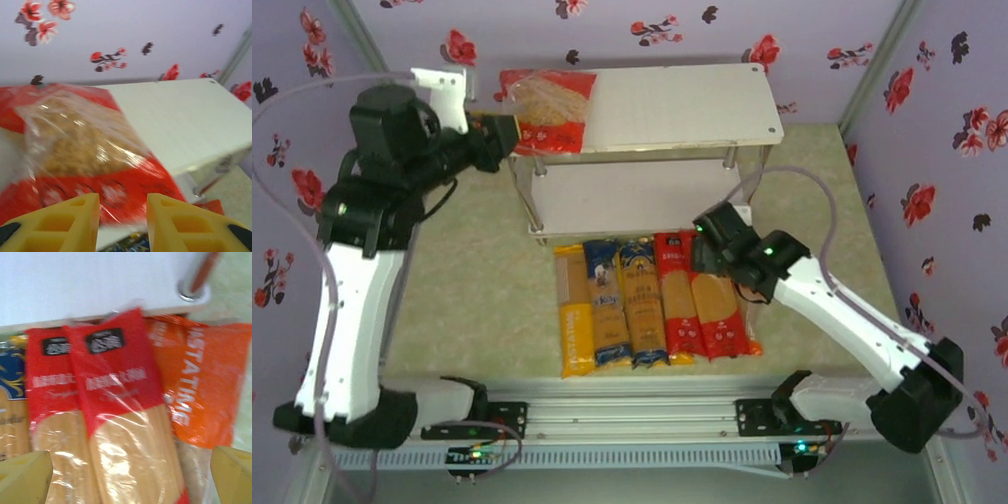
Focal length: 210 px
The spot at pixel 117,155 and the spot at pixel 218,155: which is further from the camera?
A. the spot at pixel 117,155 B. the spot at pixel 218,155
B.
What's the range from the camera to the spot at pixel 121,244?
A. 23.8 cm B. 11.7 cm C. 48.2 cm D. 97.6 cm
C.
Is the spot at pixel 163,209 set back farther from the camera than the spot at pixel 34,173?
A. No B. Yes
A.
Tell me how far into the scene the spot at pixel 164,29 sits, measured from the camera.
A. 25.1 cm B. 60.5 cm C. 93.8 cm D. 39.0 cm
B.
